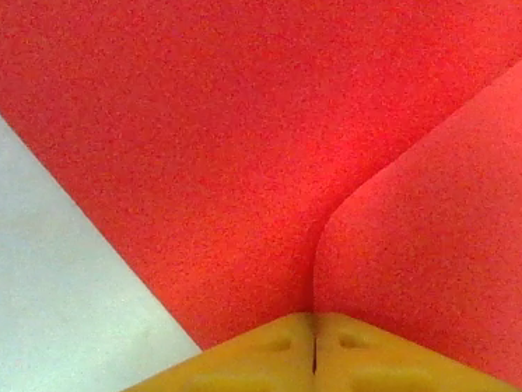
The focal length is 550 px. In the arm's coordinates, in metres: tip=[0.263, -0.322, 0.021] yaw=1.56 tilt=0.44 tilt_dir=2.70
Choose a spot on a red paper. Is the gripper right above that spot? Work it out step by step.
Red paper: pixel (217, 6)
Where the gripper would land: (311, 332)
Error right in the picture ≈ -0.015 m
Error up in the picture ≈ 0.057 m
Picture right, in the arm's axes = (cos(yaw), sin(yaw)) = (cos(1.56), sin(1.56)) = (0.011, 1.000)
Picture up, in the arm's axes = (-sin(yaw), cos(yaw)) = (-1.000, 0.011)
Move = error right · picture right + error up · picture up = -0.015 · (0.011, 1.000) + 0.057 · (-1.000, 0.011) = (-0.057, -0.014) m
New position = tip + move = (0.263, -0.322) + (-0.057, -0.014) = (0.206, -0.336) m
Length of the move = √((-0.057)² + (-0.014)²) = 0.059 m
Lined up (within 0.02 m)? 0.059 ≥ 0.02, so no
